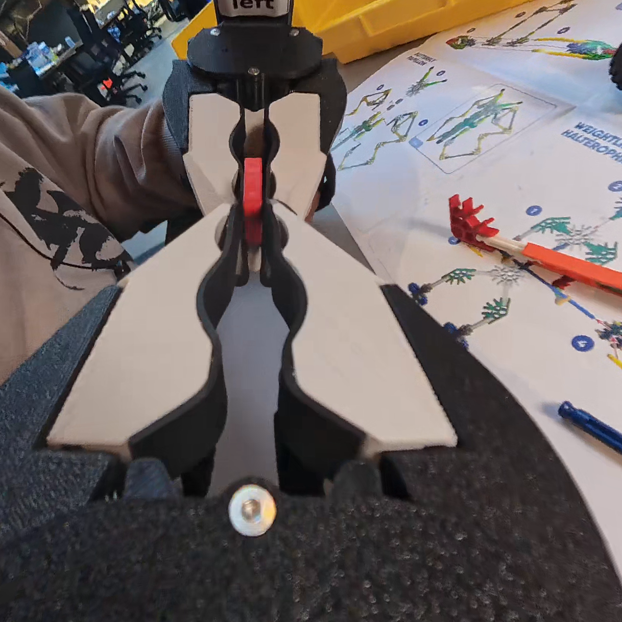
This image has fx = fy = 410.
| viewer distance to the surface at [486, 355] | 8 in |
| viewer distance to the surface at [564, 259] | 7 in |
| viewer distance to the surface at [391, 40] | 15 in |
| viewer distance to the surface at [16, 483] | 2 in |
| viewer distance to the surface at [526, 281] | 8 in |
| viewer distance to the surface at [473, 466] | 3 in |
